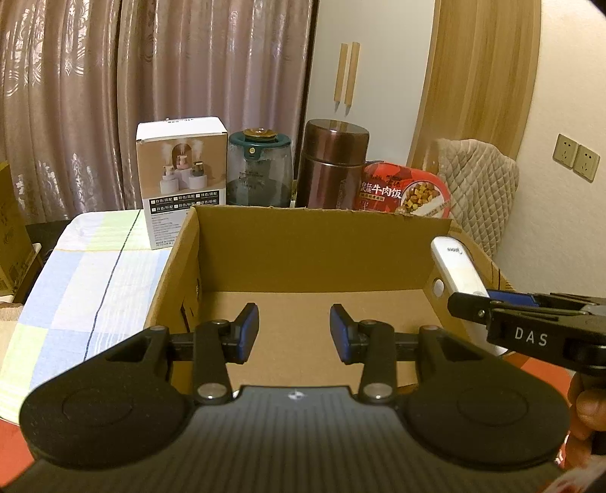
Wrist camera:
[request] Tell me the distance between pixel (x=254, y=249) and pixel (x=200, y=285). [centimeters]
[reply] 8.7 cm
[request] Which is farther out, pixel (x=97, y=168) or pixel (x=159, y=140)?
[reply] Pixel (x=97, y=168)
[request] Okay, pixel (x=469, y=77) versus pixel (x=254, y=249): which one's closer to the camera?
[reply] Pixel (x=254, y=249)
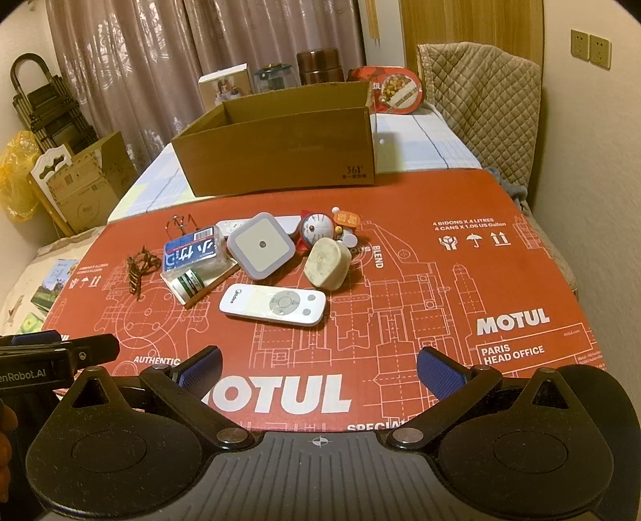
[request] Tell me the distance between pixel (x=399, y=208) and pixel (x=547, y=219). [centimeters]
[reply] 83.6 cm
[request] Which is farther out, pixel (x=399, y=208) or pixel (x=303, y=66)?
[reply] Pixel (x=303, y=66)
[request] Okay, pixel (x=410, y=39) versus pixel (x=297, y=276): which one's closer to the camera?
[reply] Pixel (x=297, y=276)
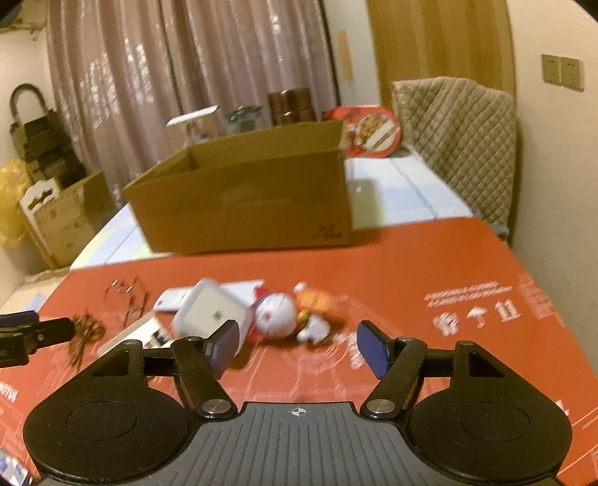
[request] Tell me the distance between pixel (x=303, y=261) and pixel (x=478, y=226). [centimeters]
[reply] 26.4 cm
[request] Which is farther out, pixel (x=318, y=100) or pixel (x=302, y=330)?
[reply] Pixel (x=318, y=100)
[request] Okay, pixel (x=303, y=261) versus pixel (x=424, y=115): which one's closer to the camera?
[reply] Pixel (x=303, y=261)
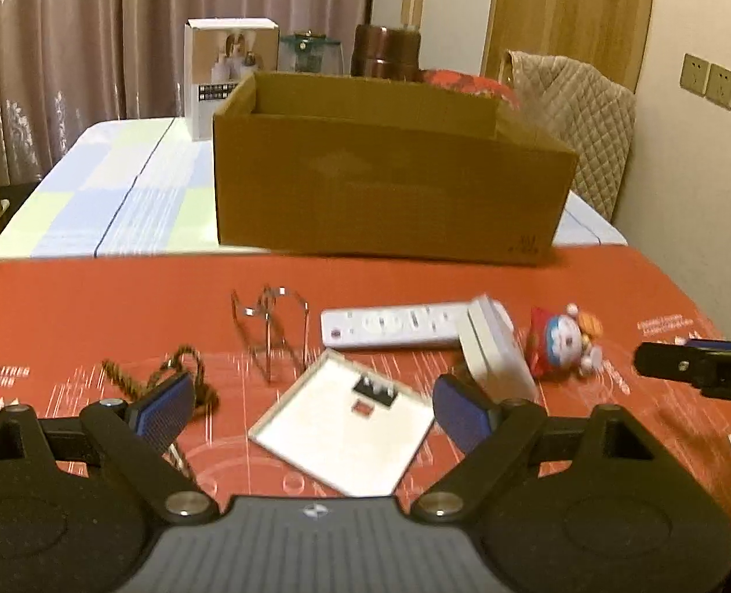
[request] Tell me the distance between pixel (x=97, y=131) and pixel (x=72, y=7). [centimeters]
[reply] 96.5 cm
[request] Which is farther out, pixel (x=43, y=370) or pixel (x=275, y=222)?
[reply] Pixel (x=275, y=222)
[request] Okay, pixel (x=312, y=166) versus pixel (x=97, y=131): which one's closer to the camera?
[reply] Pixel (x=312, y=166)
